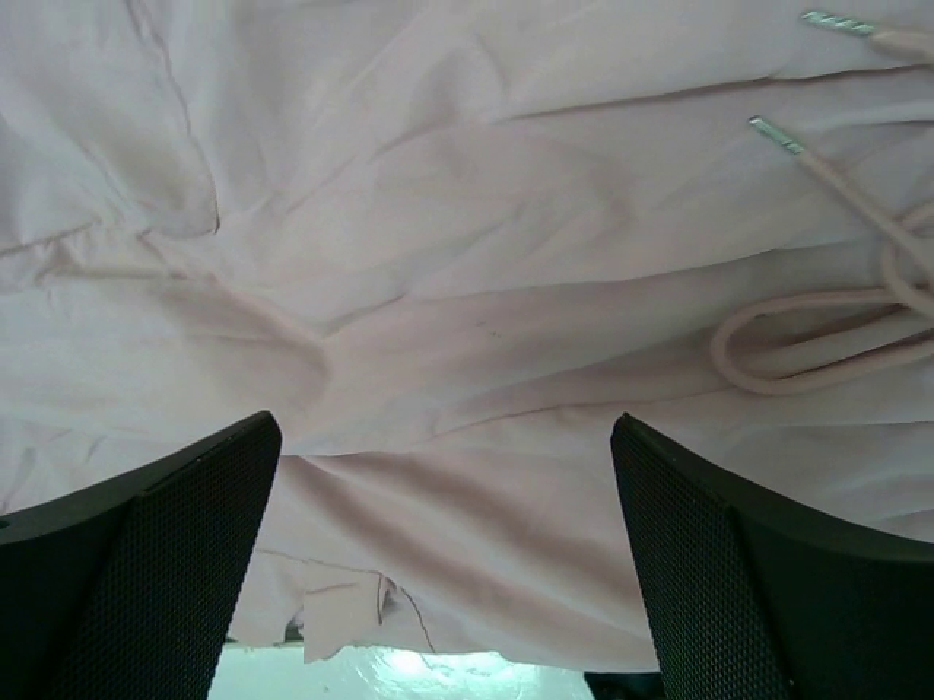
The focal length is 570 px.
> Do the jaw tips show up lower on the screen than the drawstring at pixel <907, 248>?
yes
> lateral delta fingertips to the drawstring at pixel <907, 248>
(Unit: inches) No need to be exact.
5 inches to the right
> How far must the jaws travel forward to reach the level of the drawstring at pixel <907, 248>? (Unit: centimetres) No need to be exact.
5 centimetres
